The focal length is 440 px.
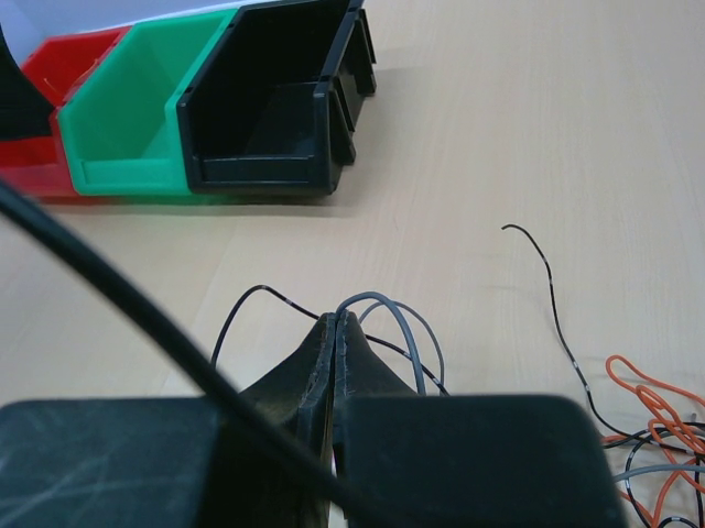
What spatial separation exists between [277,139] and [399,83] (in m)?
0.12

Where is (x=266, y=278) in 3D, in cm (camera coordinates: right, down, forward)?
(-6.3, 0.8, 31.0)

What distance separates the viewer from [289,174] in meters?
0.31

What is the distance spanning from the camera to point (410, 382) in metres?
0.24

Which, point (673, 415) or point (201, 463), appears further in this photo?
point (673, 415)

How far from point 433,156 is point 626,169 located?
0.13m

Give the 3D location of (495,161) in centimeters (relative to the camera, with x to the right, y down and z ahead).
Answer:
(10.3, -7.8, 31.9)

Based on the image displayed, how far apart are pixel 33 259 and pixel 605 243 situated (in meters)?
0.46

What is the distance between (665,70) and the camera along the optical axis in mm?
328

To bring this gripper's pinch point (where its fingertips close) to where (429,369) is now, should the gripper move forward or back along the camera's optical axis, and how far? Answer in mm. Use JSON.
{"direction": "forward", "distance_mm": 96}

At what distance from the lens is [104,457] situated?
3.1 cm

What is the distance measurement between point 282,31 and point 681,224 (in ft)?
1.14

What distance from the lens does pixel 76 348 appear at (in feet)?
1.04

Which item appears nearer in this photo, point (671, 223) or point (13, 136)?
point (671, 223)

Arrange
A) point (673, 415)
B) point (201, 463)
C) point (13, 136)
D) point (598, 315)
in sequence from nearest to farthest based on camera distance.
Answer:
point (201, 463) < point (673, 415) < point (598, 315) < point (13, 136)

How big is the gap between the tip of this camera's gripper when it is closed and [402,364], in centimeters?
11.3

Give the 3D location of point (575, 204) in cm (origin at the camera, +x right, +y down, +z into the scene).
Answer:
(14.4, -4.1, 28.2)

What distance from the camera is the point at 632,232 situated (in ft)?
0.85

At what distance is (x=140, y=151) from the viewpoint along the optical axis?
428 mm

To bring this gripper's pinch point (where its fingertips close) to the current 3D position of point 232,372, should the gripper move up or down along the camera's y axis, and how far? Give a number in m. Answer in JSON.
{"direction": "down", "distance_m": 0.047}

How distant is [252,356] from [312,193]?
0.397 feet

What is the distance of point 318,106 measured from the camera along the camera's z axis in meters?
0.29

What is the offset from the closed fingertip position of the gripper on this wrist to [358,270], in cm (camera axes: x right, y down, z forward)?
(0.8, -1.7, 14.6)

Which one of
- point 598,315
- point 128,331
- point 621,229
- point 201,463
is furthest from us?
point 128,331

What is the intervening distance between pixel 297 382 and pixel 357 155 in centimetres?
29.7

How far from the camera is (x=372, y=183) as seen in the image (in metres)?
0.34

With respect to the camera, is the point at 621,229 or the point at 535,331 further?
the point at 621,229
